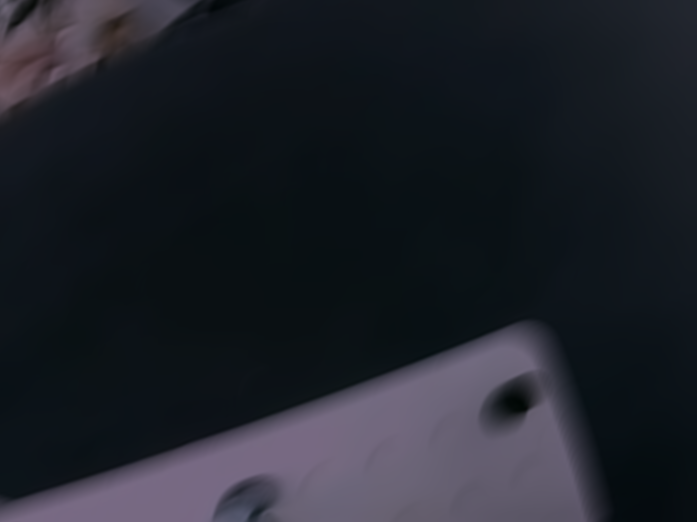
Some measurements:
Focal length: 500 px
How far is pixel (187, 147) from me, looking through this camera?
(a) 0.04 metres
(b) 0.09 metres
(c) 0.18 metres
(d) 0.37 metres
(c)
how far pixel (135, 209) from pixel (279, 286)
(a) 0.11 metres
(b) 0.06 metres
(b)
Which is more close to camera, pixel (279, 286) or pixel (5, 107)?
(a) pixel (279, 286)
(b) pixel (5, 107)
(a)
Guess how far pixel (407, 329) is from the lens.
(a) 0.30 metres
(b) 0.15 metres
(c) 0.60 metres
(b)
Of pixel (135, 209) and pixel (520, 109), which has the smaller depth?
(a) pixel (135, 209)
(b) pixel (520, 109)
(a)
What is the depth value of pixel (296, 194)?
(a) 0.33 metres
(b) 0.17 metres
(b)
